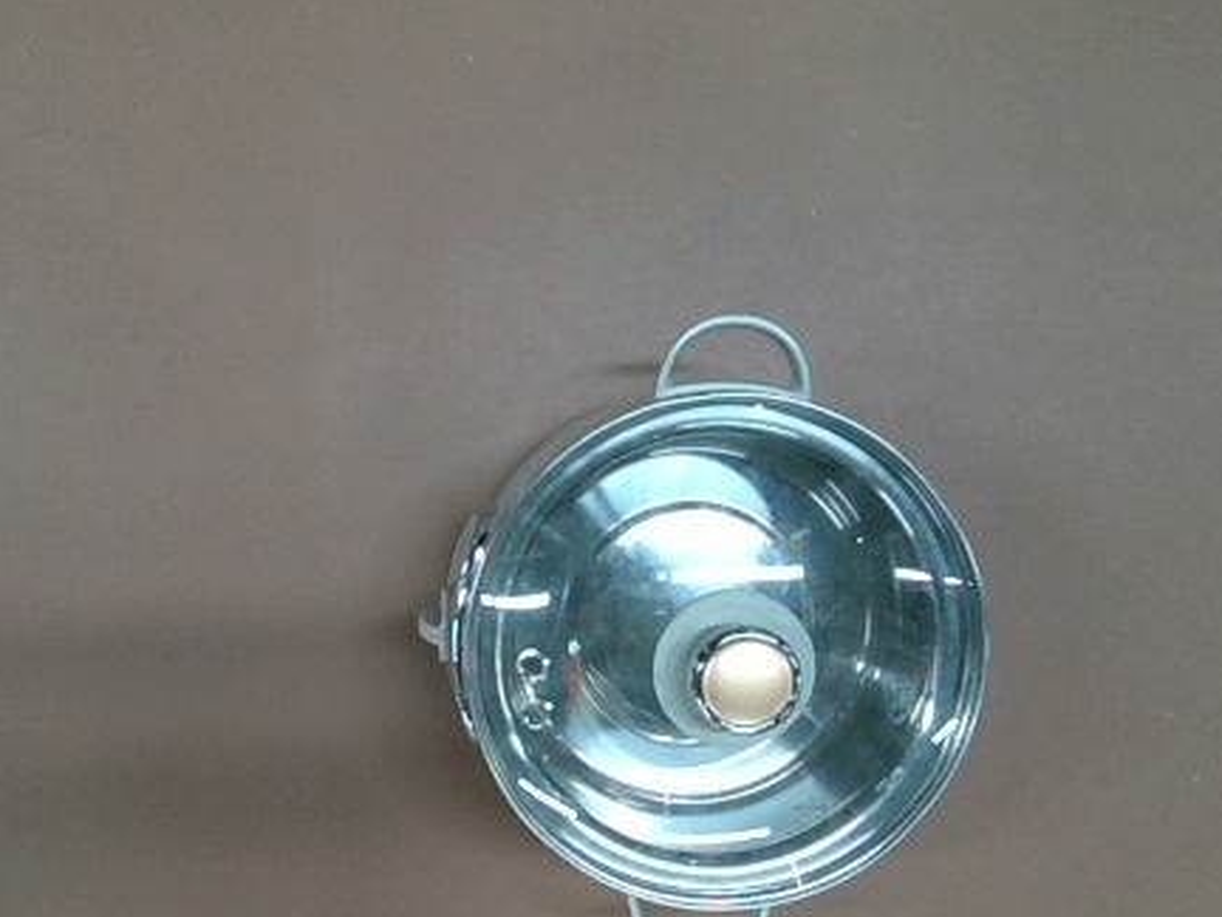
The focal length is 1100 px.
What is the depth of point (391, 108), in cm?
60.2
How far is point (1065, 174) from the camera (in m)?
0.60
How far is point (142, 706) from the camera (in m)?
0.64
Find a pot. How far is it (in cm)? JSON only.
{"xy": [705, 632], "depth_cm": 45.8}
